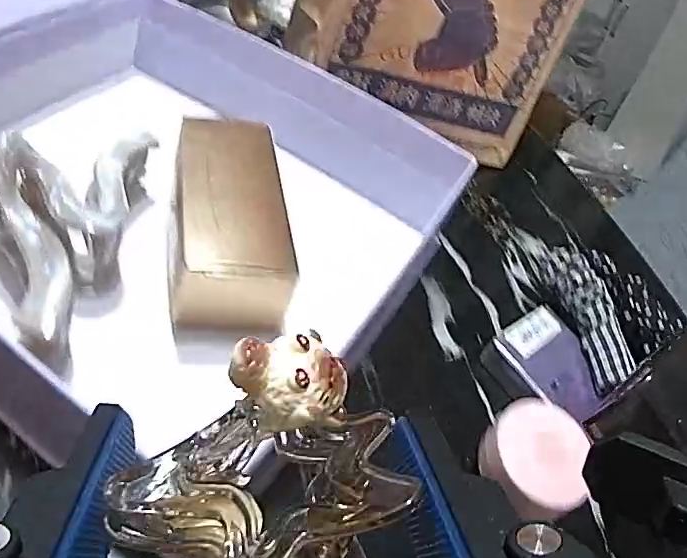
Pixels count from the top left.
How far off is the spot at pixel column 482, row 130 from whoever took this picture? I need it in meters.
roughly 0.394 m
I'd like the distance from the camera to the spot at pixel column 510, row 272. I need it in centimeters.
roughly 34.6 cm
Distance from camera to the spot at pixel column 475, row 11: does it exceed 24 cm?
yes
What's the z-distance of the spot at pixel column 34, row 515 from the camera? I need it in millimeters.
roughly 78 mm
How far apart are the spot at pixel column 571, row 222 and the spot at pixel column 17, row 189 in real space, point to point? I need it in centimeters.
roughly 34.8 cm
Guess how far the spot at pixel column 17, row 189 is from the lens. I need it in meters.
roughly 0.211 m
